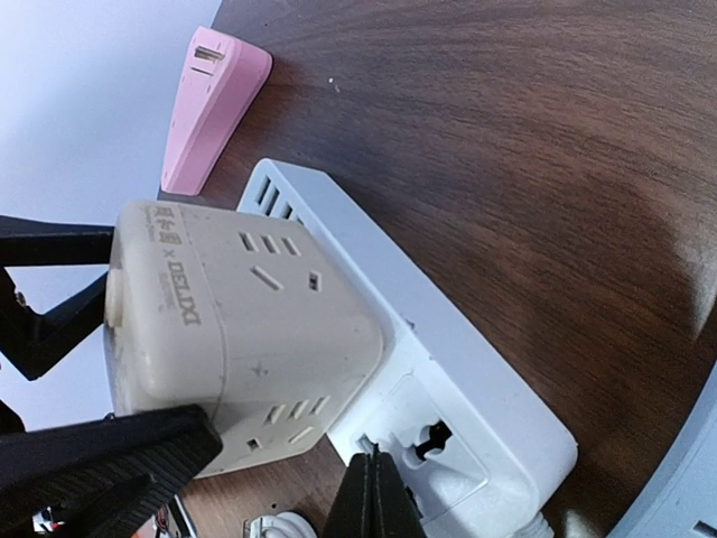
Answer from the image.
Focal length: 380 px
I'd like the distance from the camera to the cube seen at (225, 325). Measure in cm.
The depth is 6.8 cm.
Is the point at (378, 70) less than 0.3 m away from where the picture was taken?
yep
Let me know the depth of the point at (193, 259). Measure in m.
That's 0.077 m.
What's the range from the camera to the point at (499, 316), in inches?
Estimated at 4.2 in.
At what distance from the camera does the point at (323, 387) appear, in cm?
The point at (323, 387) sits about 8.5 cm away.
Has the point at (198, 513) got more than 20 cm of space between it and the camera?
yep
